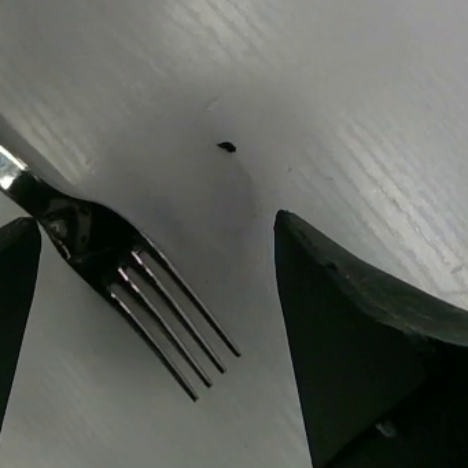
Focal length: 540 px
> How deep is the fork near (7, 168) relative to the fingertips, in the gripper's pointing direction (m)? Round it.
0.02
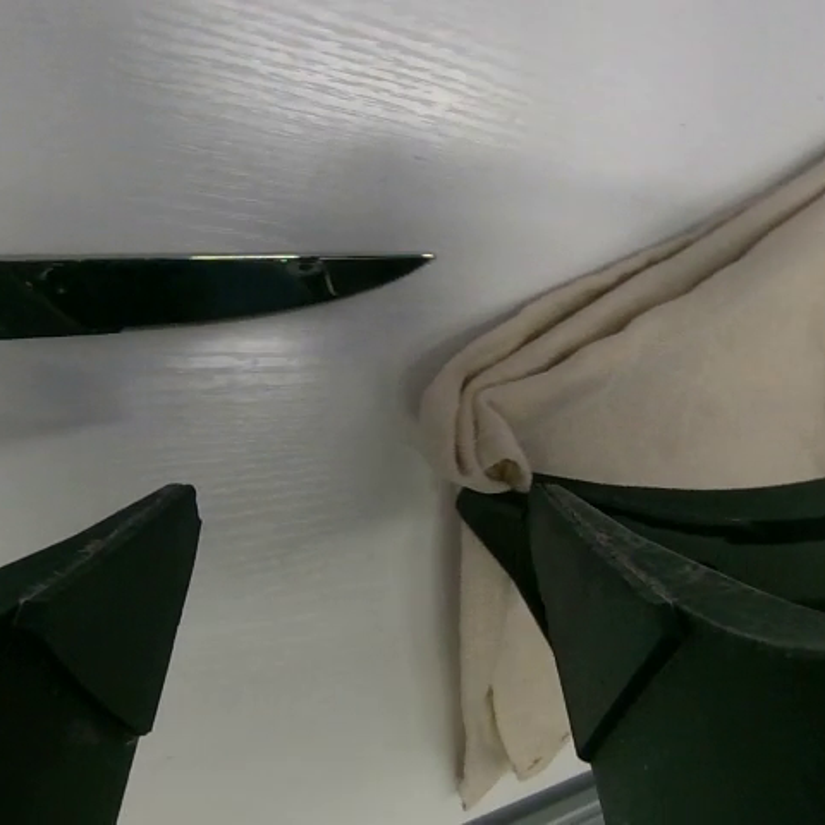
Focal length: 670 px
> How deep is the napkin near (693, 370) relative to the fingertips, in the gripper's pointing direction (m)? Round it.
0.10
